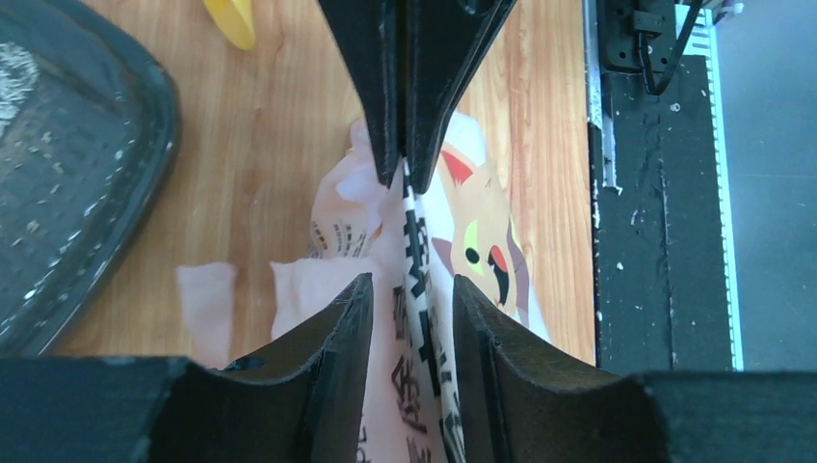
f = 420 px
Depth of the pink-beige printed plastic bag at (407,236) from the viewer? Tell me briefly.
=> That's 14 cm.
With a tolerance of 0.76 cm, is the gripper pointed at the pink-beige printed plastic bag? True or false?
=> false
